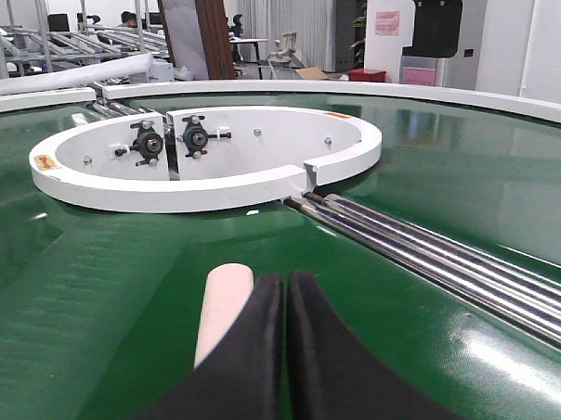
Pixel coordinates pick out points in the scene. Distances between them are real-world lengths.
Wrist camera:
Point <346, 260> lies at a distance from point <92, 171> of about twenty-five inches.
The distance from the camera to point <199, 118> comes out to forty-four inches.
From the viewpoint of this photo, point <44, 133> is forty-two inches away.
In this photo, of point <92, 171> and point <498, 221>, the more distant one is point <92, 171>.
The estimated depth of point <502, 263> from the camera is twenty inches.
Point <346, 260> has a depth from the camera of twenty inches.
